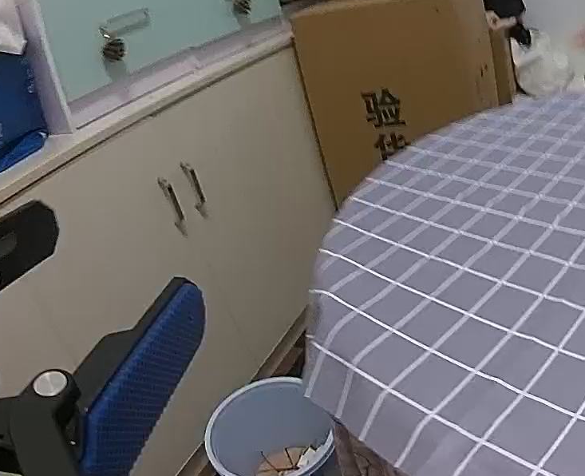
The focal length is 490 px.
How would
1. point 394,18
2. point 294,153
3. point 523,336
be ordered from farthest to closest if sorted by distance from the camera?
point 294,153 → point 394,18 → point 523,336

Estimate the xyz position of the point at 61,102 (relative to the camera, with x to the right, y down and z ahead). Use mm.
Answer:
(-458, -233, 857)

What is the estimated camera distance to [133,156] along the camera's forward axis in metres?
0.890

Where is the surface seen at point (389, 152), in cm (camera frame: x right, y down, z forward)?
(25.2, -22.4, 125.6)

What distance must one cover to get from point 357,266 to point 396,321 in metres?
0.078

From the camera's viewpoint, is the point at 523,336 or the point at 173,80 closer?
the point at 523,336

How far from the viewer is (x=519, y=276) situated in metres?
0.317

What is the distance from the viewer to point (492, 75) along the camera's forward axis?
1.261 metres

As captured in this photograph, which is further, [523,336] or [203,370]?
[203,370]

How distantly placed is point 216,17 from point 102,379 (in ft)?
3.954

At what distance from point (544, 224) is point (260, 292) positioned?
93.2 cm

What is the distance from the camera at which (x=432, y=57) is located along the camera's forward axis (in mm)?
1049

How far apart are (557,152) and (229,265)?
820 mm

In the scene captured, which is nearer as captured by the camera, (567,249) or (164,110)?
(567,249)

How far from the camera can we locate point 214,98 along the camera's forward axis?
104.4 cm

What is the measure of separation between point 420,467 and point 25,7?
3.168 feet

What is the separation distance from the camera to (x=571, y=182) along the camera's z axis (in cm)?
39.3

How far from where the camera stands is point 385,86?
1.152 metres

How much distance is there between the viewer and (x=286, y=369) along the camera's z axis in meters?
1.313

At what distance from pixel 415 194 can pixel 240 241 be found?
741mm

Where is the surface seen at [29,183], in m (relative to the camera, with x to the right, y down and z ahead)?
(-0.432, -0.065, 0.717)

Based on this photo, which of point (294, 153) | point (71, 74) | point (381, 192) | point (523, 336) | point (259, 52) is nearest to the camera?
point (523, 336)

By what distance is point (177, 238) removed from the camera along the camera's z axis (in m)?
0.996
